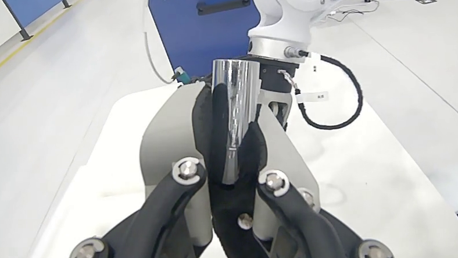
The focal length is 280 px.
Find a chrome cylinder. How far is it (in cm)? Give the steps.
Pixel: (233, 78)
Endpoints: (236, 59), (236, 181)
Size in pixels = 181 - 59 = 122 px
Actual size ≈ 4.9 cm
Distance = focal length · actual size / size in pixels = 280 · 4.9 / 122 = 11.2 cm
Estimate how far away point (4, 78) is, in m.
2.807
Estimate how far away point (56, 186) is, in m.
1.430
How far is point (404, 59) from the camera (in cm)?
168.3
